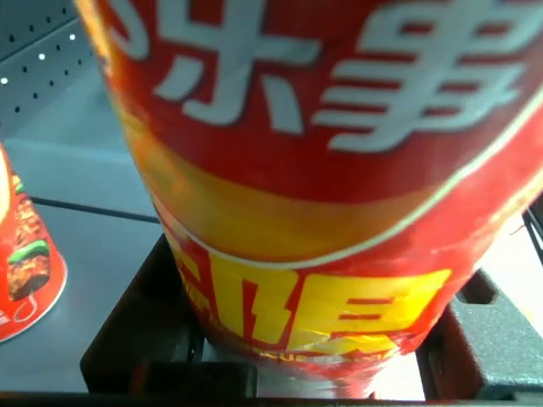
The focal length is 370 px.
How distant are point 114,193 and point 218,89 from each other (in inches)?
10.07

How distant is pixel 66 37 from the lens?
380 millimetres

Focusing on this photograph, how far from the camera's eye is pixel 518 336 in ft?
0.24

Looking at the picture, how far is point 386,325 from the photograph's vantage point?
0.220ft

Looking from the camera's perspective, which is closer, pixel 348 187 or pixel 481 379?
pixel 348 187

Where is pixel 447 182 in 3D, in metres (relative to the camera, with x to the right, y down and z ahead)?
(0.020, -0.002, 0.042)

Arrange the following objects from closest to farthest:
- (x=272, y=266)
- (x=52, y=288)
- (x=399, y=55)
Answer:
(x=399, y=55) → (x=272, y=266) → (x=52, y=288)

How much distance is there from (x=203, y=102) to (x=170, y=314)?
56 millimetres

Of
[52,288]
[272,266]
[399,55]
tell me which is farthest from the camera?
[52,288]

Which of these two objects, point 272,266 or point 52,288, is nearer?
point 272,266

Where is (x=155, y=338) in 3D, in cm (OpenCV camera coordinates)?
(-2.3, 2.7, 7.4)

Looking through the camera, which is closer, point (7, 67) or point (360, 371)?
point (360, 371)

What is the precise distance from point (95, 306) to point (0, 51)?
25.0cm

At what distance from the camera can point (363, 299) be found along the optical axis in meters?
0.06

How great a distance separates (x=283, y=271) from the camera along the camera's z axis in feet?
0.18

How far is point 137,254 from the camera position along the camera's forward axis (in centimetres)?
22.9

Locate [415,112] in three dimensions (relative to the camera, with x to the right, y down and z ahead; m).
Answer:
(0.014, -0.009, 0.037)

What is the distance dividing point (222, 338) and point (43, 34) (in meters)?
0.39

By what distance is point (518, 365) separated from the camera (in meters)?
0.07

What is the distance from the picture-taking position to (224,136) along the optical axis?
0.04 m

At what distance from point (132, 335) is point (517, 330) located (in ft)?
0.26

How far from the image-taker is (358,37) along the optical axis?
0.107 ft

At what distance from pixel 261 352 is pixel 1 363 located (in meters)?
0.17
